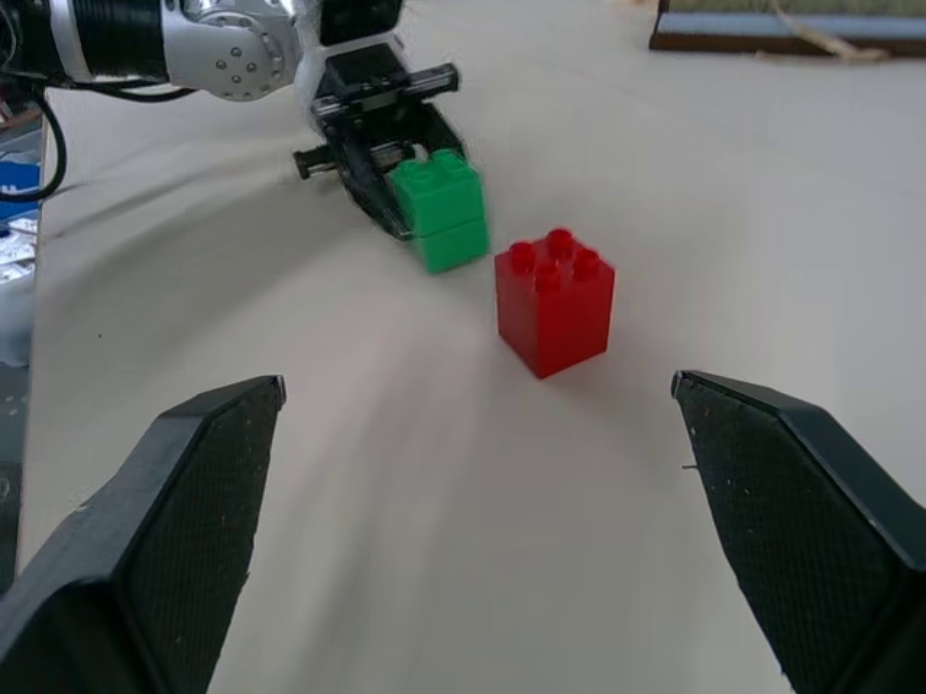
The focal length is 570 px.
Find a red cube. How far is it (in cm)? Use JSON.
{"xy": [553, 302], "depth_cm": 18.7}
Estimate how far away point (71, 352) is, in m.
0.25
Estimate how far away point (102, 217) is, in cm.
33.9
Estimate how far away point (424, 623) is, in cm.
14.9
